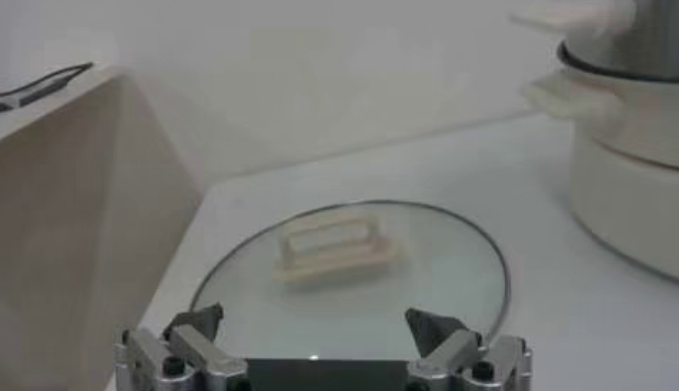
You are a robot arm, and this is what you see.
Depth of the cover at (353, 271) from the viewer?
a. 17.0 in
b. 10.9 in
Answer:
a.
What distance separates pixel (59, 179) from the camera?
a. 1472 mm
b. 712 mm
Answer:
b.
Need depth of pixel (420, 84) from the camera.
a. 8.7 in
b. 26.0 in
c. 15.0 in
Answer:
b.
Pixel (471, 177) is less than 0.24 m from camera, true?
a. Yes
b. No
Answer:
b.
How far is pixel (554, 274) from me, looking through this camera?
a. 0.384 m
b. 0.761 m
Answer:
a.
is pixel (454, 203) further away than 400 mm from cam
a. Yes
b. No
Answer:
a.
